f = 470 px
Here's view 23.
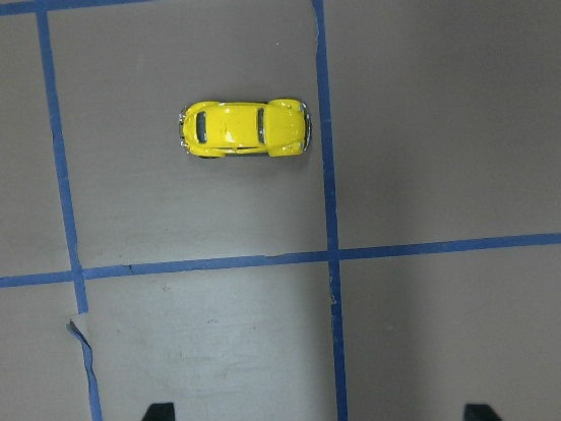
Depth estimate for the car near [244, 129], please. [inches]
In camera coordinates, the car near [244, 129] has a depth of 15.4 inches.
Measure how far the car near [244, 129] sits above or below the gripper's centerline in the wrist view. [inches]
Relative to where the jaws point in the wrist view, the car near [244, 129] is 5.0 inches up.
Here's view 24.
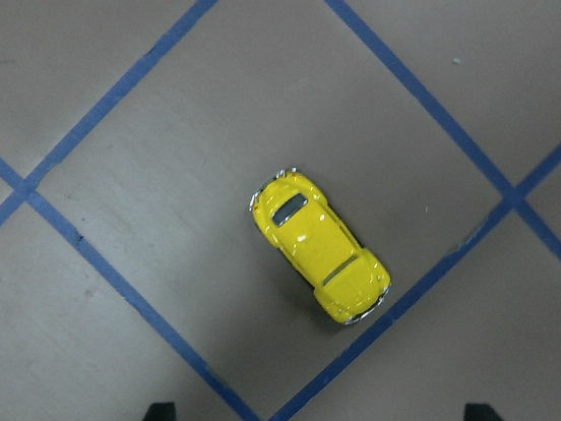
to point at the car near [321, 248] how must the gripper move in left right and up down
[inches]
You point straight at the car near [321, 248] after moving 0.5 inches right and 1.6 inches up.
